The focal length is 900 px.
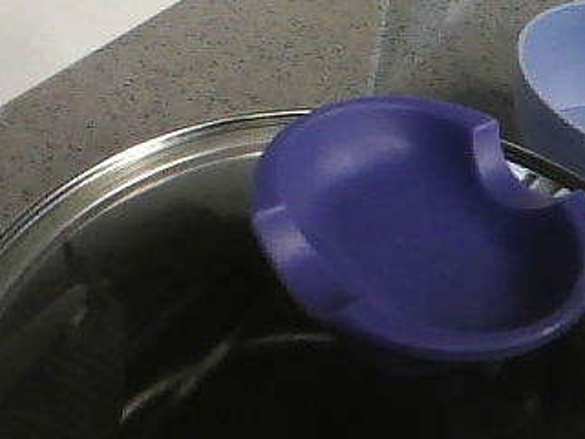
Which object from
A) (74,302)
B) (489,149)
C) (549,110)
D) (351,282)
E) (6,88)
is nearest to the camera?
(74,302)

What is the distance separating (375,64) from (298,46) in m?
0.05

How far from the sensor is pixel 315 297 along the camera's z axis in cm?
14.2

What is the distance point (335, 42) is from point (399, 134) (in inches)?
14.59

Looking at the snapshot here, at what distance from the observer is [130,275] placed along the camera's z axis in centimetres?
21.0

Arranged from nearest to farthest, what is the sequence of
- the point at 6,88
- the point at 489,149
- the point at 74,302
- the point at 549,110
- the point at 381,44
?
1. the point at 74,302
2. the point at 489,149
3. the point at 549,110
4. the point at 6,88
5. the point at 381,44

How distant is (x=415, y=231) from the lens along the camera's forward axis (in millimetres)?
161

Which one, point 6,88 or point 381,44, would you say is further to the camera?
point 381,44

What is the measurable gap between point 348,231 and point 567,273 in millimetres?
38

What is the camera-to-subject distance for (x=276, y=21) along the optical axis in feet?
1.77

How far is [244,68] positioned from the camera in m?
0.50

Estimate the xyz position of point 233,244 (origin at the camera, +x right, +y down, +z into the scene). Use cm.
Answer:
(-1.4, 0.6, 21.8)

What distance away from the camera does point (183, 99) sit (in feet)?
1.56

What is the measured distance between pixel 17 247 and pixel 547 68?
0.35 metres

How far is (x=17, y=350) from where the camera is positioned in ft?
0.32

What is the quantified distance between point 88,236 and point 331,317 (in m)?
0.09

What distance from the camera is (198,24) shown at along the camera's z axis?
1.738ft

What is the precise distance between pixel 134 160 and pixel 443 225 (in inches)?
3.47

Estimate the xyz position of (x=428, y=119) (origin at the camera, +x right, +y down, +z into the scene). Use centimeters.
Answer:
(2.6, -1.9, 17.3)

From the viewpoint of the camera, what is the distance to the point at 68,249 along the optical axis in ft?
0.68

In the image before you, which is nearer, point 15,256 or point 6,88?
point 15,256

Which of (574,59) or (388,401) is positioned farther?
(574,59)

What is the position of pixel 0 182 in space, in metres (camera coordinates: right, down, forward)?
(-0.128, -0.018, 0.419)
